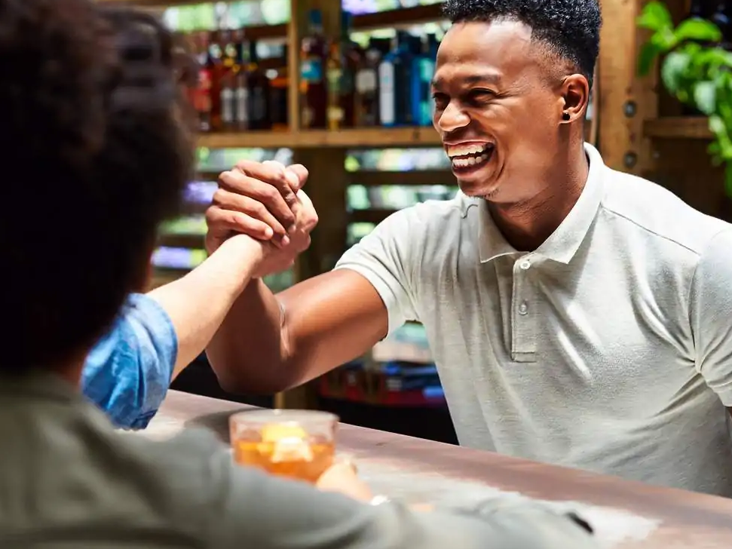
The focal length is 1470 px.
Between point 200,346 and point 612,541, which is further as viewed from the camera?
point 200,346

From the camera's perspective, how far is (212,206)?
6.56ft

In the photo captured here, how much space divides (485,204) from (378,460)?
78cm

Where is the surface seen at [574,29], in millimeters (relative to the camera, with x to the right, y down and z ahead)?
(324, -384, 2340)

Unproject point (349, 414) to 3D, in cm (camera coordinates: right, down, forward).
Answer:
(-5, 41, 433)

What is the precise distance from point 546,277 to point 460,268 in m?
0.15

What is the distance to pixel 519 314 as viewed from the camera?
2.23 meters

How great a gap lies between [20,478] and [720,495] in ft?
4.97

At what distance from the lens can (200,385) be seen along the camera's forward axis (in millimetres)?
4655

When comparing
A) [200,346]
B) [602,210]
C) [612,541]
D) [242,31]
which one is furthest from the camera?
[242,31]

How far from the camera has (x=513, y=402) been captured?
2235 millimetres

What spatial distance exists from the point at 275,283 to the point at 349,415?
601mm

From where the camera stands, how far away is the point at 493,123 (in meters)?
2.25

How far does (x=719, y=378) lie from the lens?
211 centimetres

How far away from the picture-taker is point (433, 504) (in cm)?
141

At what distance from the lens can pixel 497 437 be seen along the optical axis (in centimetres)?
226

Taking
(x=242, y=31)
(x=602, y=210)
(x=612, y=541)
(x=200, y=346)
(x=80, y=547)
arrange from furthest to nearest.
(x=242, y=31) > (x=602, y=210) > (x=200, y=346) > (x=612, y=541) > (x=80, y=547)

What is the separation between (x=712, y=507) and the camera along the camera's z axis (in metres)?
1.46

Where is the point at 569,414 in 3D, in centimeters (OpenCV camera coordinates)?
(30, 20, 220)

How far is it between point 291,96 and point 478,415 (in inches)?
87.0

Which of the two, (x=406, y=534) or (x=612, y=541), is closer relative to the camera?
(x=406, y=534)

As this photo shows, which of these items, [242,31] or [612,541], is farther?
[242,31]

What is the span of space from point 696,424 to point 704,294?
20 cm
